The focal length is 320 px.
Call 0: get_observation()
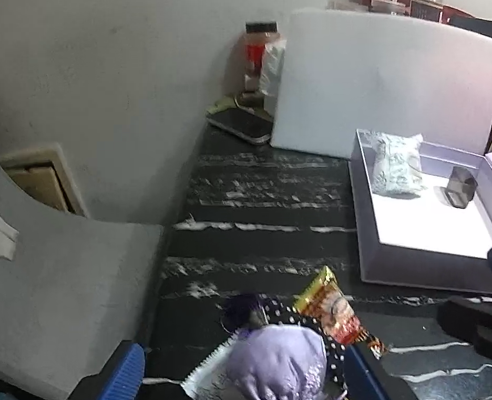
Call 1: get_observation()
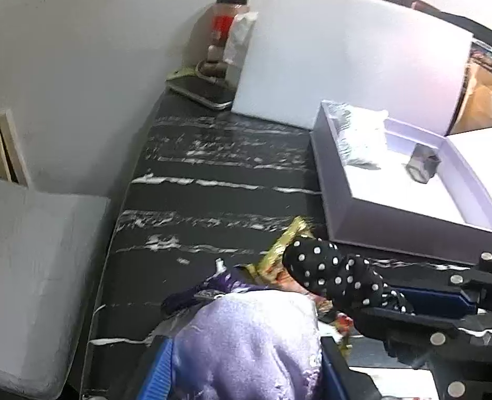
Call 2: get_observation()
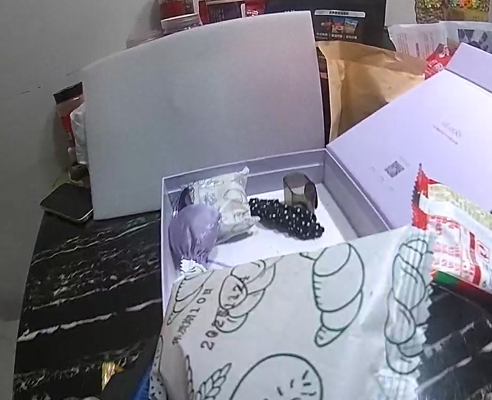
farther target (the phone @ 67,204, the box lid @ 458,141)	the phone
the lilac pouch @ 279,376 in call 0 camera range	16 centimetres
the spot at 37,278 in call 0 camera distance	65 centimetres
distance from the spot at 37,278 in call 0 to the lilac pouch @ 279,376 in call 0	72 centimetres
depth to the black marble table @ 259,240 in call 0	35 centimetres
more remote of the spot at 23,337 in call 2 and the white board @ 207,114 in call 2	the white board @ 207,114 in call 2
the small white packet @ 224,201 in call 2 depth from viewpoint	37 centimetres
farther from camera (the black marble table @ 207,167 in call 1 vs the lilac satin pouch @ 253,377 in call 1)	the black marble table
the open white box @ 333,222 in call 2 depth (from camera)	39 centimetres
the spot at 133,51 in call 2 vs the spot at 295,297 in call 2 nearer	the spot at 295,297 in call 2
